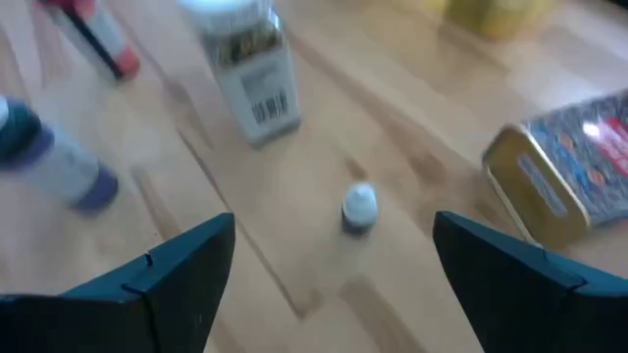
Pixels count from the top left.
forward distance from the jaw tips along the gripper's pointing direction to the tiny white-capped bottle at [358, 208] - 2.3in
alignment offset from the gripper's centerline to the tin at [569, 176] - right 4.5in, up 0.1in
the tiny white-capped bottle at [358, 208] L/R of the gripper - right
